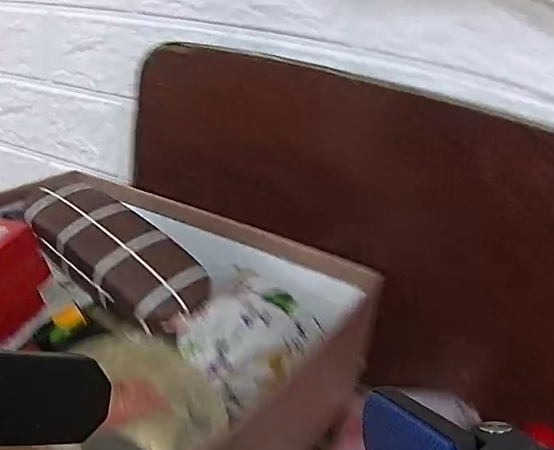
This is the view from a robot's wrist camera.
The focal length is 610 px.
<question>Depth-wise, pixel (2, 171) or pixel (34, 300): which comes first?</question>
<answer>pixel (34, 300)</answer>
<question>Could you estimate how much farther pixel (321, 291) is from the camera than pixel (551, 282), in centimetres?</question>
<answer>about 6.4 cm</answer>
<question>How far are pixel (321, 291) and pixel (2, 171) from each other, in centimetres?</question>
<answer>about 39.4 cm</answer>
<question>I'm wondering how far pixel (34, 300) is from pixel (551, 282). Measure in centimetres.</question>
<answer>about 33.7 cm</answer>
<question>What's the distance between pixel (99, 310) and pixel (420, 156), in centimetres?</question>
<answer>about 23.5 cm</answer>
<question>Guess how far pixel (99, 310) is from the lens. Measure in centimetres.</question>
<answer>about 38.0 cm</answer>
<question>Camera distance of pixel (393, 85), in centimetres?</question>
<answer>about 40.6 cm</answer>
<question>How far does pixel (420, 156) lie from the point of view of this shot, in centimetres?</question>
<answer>about 40.6 cm</answer>
